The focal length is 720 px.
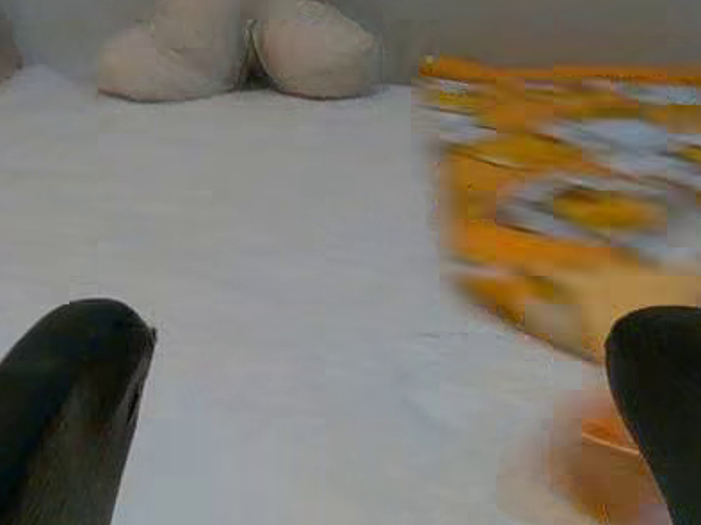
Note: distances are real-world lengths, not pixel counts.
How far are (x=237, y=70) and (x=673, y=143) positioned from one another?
0.635 m

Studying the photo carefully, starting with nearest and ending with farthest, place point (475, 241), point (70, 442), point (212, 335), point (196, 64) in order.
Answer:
point (70, 442) → point (212, 335) → point (475, 241) → point (196, 64)

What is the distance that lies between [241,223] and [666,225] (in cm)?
37.5

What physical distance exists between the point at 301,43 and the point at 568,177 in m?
0.475

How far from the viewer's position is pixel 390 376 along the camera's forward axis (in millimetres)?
432

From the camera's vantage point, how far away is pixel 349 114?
3.249ft

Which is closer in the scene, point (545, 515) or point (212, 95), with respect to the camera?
point (545, 515)

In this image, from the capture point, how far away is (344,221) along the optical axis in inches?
26.04

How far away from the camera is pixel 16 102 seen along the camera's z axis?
103.7 centimetres

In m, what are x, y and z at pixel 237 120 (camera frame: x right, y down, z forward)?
(-0.153, -0.190, 0.958)

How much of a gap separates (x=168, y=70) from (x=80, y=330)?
1.045m

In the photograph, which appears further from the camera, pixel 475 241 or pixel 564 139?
pixel 564 139

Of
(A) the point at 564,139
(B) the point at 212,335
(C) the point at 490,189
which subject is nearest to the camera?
(B) the point at 212,335

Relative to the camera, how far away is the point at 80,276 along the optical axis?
543 millimetres

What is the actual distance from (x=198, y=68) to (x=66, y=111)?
0.206 metres

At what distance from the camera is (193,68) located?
3.524 feet

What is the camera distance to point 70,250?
1.922 feet

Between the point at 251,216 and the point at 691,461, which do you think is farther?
the point at 251,216

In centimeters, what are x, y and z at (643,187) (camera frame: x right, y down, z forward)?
(29.4, -7.5, 73.2)

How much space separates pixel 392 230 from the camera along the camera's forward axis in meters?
0.642

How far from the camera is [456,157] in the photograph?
0.802m

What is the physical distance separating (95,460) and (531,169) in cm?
73.6

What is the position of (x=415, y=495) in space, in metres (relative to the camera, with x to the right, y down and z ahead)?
(0.031, 0.112, 0.343)
